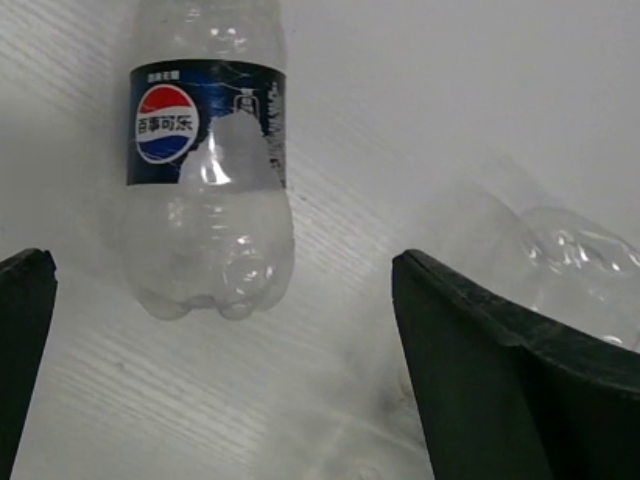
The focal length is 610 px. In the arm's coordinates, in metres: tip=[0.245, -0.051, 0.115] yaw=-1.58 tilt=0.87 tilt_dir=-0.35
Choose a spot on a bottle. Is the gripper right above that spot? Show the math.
Bottle: at (206, 236)
Where the gripper would land: (169, 234)
Offset right in the picture ≈ 0.011 m
Offset up in the picture ≈ -0.001 m
Picture right, in the arm's axes = (cos(yaw), sin(yaw)) = (cos(-1.58), sin(-1.58)) = (-0.009, -1.000)
Picture up, in the arm's axes = (-sin(yaw), cos(yaw)) = (1.000, -0.009)
Move = offset right * picture right + offset up * picture up = 0.011 * (-0.009, -1.000) + (-0.001) * (1.000, -0.009) = (-0.001, -0.011) m
New position = tip + move = (0.245, -0.051) + (-0.001, -0.011) = (0.244, -0.062) m
Length of the move = sqrt((-0.001)^2 + (-0.011)^2) = 0.011 m
Lined up (within 0.02 m)? 0.011 < 0.02, so yes
